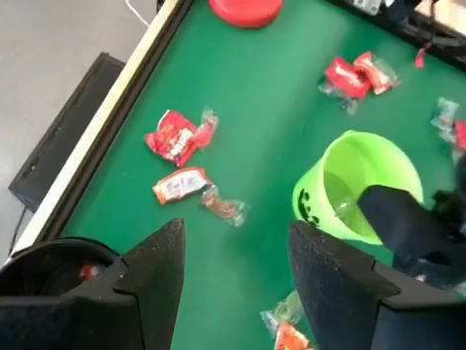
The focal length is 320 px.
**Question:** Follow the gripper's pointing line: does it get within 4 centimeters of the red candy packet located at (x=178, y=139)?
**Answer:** no

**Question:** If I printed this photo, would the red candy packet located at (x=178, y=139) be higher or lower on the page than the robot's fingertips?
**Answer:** higher

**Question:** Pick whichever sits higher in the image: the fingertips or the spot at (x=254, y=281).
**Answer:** the fingertips

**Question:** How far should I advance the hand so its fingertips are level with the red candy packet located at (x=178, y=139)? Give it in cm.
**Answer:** approximately 37.1 centimeters

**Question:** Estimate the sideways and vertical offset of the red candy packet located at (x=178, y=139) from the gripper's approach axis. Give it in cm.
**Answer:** left 5.9 centimeters; down 5.3 centimeters

